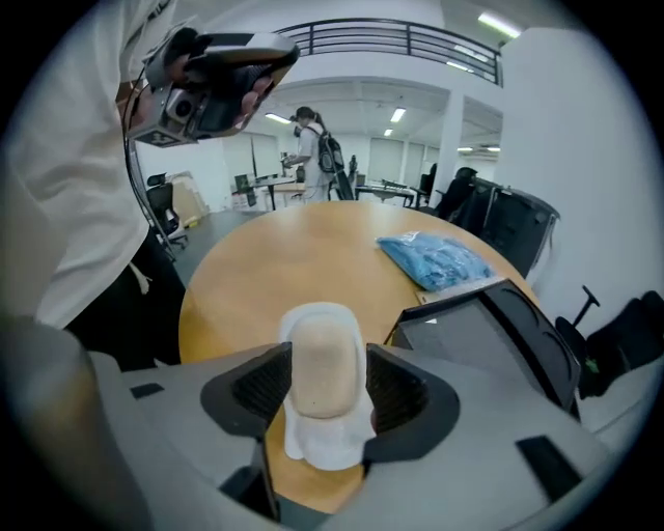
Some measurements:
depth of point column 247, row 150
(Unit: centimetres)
about 363 cm
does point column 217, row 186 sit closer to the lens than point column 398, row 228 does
no
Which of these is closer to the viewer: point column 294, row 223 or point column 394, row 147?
point column 294, row 223
